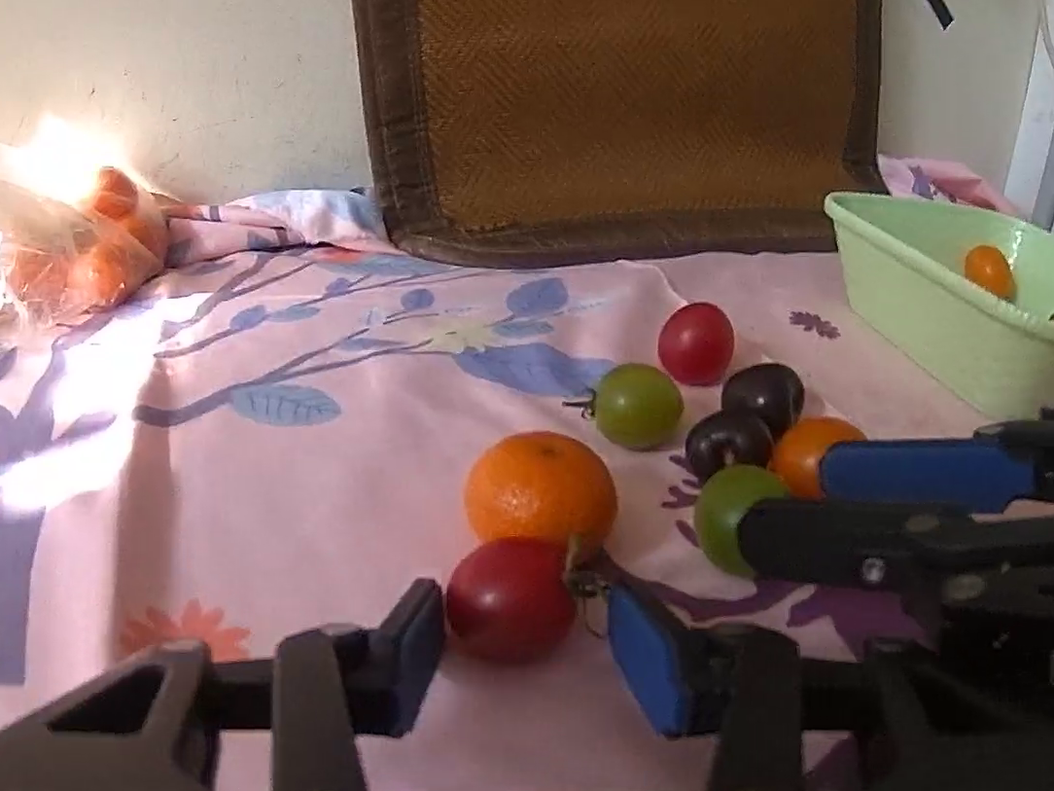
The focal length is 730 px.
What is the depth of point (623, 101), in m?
0.429
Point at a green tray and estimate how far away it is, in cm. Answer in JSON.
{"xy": [1013, 362], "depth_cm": 23.9}
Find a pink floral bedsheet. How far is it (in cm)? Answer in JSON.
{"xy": [235, 463], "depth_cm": 21.1}
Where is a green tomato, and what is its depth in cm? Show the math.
Position in the image: (732, 489)
Endpoints: (714, 563), (755, 466)
Apparent size = √((755 − 714)² + (563 − 466)²) = 105 px
True size ≈ 2.7 cm
Distance = focal length × true size ÷ apparent size = 730 × 2.7 ÷ 105 = 18.8 cm
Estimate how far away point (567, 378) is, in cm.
26.4
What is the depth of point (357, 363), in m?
0.267
